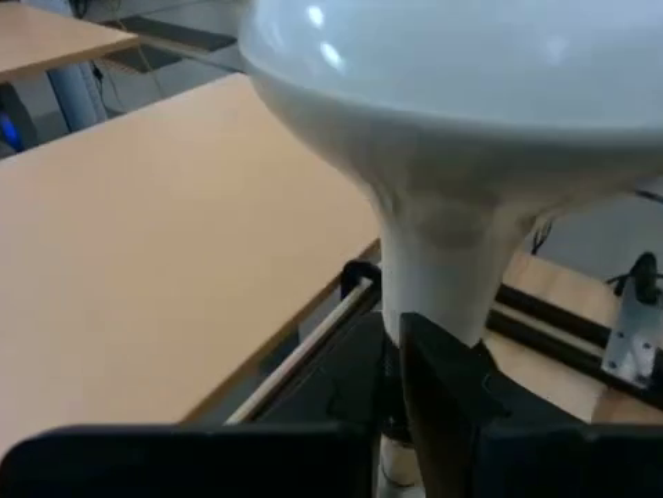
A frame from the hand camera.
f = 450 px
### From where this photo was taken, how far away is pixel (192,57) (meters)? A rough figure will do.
~3.25 meters

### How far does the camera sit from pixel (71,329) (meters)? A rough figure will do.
~0.57 meters

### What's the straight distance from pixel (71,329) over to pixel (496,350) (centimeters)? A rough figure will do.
~53 centimeters

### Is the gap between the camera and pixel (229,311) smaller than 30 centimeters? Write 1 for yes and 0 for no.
0

